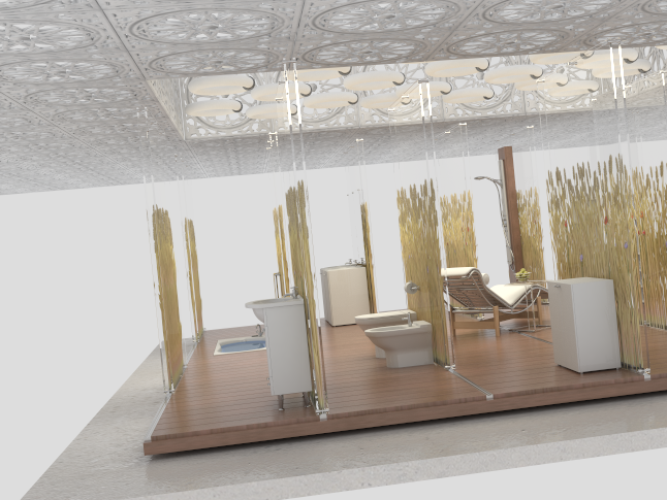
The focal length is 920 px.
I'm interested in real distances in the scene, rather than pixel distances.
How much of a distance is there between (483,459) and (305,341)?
1.81 meters

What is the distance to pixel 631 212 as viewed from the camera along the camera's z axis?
6.91 metres

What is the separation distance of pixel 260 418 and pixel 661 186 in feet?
15.6

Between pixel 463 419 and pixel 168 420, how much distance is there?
7.39 ft

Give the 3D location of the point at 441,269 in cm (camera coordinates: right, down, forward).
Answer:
(97, 18, 823)

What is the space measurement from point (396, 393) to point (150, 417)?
240 cm

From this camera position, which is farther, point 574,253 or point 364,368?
point 364,368

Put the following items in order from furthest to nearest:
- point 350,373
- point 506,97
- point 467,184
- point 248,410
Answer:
point 506,97 > point 467,184 > point 350,373 > point 248,410

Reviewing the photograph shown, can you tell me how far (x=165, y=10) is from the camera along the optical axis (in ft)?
19.0

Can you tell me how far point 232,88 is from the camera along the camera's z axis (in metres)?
10.4

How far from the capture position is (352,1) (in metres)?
5.90

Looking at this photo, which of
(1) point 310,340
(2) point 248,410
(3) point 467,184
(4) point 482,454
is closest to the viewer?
(4) point 482,454

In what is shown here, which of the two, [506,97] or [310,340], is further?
[506,97]

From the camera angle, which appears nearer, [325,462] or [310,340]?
[325,462]

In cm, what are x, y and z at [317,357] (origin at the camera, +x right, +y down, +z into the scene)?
(-12, 79, 674)

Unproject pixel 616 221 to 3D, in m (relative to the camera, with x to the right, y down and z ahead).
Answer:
(2.23, -0.23, 7.09)

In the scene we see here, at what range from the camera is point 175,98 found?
11.7 m

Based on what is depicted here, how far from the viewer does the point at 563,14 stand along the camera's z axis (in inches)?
268

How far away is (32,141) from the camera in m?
11.5

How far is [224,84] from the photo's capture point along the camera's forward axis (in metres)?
9.81

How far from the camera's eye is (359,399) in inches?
282

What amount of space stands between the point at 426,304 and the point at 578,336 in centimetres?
183

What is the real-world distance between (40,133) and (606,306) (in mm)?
6942
